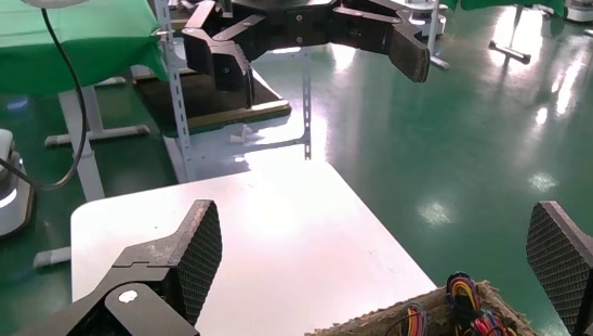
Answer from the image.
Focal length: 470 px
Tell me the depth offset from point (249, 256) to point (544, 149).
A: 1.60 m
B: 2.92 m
A
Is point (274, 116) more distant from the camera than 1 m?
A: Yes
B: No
A
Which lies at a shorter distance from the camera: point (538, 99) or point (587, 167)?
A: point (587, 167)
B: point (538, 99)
A
